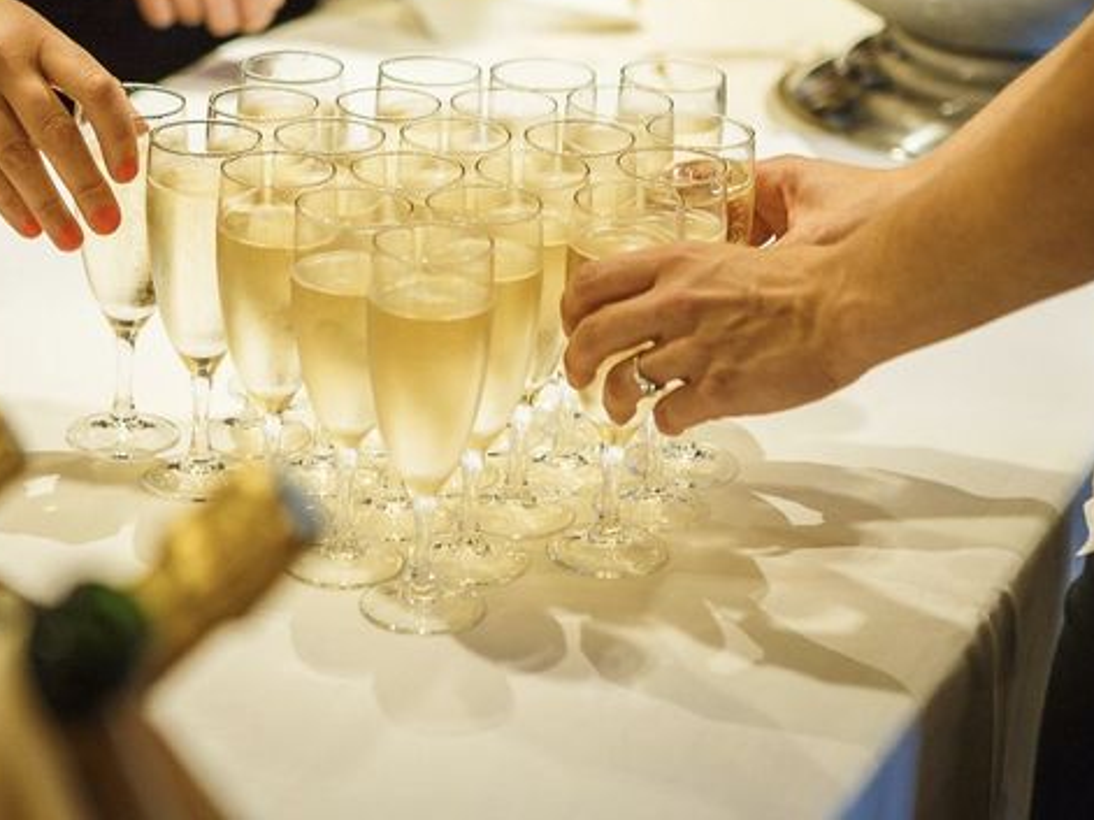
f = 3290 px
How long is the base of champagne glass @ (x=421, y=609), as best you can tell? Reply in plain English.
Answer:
I'd say 0.2 ft.
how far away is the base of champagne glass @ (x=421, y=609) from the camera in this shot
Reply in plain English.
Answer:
Its depth is about 5.3 ft.
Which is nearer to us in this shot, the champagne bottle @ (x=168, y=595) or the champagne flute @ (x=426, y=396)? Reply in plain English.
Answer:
The champagne bottle is closer.
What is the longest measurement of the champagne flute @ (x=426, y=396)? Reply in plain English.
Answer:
Looks like 0.6 ft.
